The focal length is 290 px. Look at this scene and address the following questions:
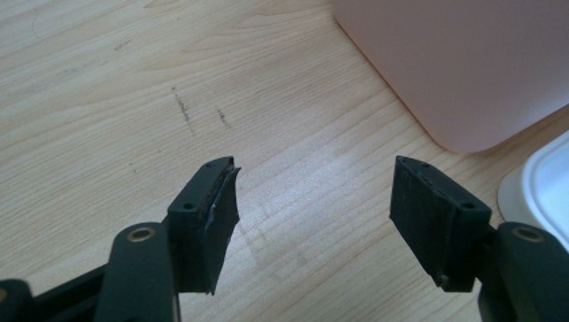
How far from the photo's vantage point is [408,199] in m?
0.093

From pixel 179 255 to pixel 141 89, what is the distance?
160mm

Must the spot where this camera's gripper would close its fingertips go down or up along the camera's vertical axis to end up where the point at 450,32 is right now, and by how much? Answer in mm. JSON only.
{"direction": "up", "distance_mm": 64}

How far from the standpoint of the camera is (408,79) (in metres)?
0.170

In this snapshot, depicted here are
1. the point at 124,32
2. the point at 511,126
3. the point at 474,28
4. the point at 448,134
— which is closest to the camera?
the point at 474,28

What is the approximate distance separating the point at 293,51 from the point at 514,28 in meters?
0.129

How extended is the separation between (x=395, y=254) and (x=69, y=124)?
0.217m

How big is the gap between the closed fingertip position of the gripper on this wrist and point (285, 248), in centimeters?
6.3

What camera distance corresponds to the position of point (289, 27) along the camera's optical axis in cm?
21.1

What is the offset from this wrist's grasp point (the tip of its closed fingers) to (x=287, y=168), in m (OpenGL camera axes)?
(-0.008, 0.002, -0.062)

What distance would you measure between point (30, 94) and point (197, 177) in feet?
0.630

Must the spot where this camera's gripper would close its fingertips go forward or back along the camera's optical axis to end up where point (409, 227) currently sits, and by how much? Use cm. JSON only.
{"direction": "back", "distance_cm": 2.0}

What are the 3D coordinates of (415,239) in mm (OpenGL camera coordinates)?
(41, -24, -89)

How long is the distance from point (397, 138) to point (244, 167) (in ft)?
0.314

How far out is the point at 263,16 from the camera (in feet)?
0.707

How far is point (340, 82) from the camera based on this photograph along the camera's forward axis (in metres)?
0.194

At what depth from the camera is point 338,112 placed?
0.612 ft

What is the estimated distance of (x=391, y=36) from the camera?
0.166 m

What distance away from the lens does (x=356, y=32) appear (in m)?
0.194

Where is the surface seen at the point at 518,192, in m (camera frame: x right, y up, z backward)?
(0.117, -0.016, -0.143)

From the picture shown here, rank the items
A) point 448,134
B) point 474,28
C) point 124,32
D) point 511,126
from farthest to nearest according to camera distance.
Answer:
point 124,32, point 448,134, point 511,126, point 474,28

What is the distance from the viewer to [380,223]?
0.162 meters

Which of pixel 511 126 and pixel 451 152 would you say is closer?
pixel 511 126

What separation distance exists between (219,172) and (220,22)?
6.54 inches

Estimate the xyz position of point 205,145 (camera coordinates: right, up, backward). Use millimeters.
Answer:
(-48, 9, -181)

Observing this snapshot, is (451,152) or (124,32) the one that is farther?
(124,32)

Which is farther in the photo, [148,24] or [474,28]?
[148,24]
